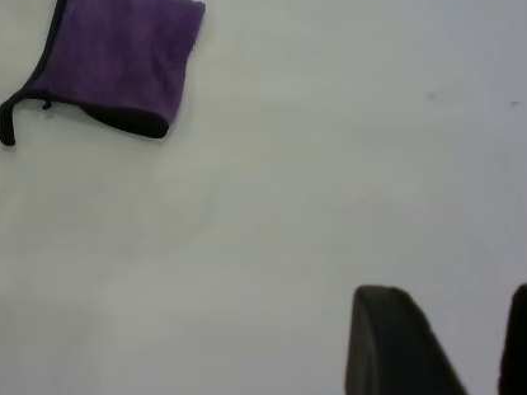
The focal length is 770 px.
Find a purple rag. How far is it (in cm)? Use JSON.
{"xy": [122, 51], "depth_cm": 56.9}
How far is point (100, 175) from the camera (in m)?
0.525
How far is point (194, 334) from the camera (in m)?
0.472
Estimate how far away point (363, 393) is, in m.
0.091
